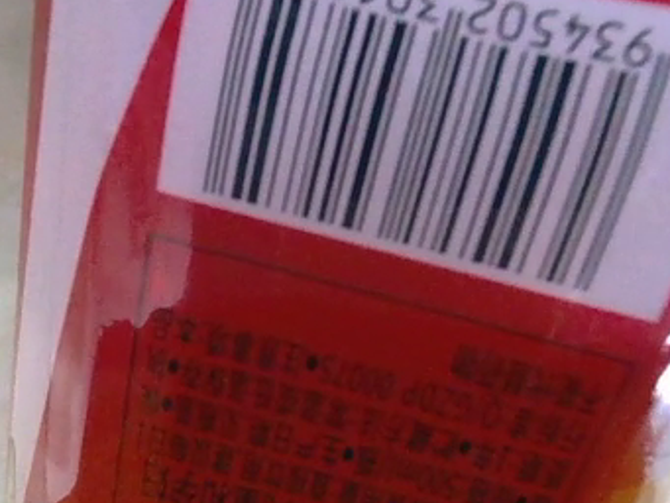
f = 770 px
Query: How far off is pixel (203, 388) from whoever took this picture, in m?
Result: 0.060 metres
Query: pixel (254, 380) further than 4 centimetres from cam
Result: Yes
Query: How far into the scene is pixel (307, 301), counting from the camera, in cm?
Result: 5.8 centimetres
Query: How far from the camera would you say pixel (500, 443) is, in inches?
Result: 2.4 inches
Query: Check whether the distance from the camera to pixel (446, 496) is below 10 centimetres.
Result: Yes
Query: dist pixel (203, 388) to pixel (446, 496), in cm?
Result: 2.2 centimetres
